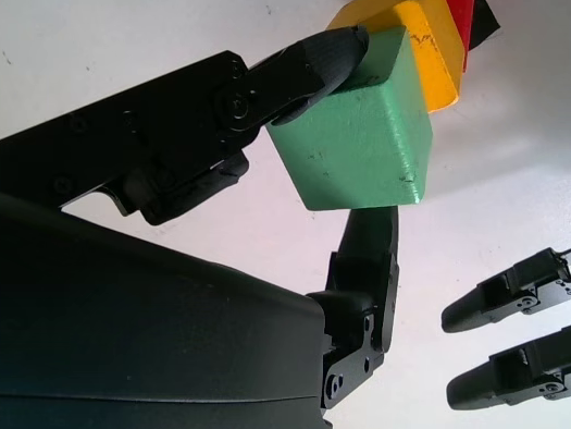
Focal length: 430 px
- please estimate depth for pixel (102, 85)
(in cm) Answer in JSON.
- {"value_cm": 37.0}
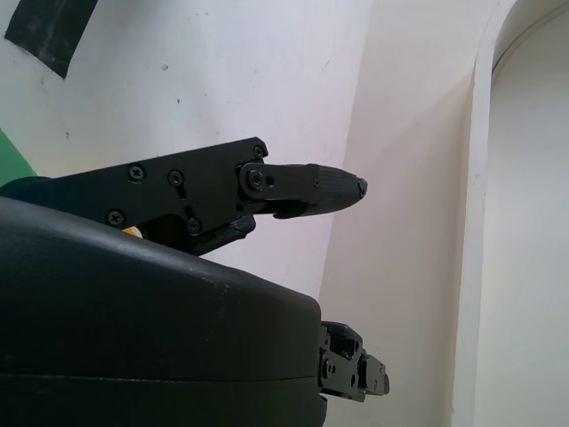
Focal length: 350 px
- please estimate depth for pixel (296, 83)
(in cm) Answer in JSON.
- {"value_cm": 47.6}
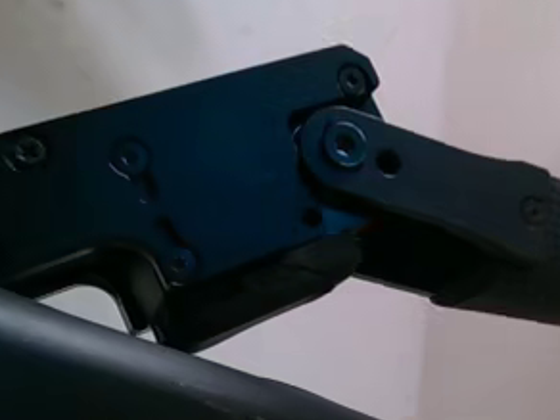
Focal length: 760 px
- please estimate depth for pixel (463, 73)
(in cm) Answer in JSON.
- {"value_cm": 81.1}
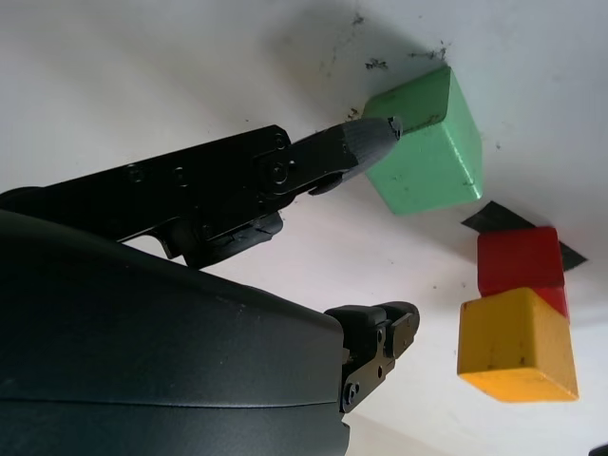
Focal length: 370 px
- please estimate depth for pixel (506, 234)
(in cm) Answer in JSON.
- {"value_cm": 25.5}
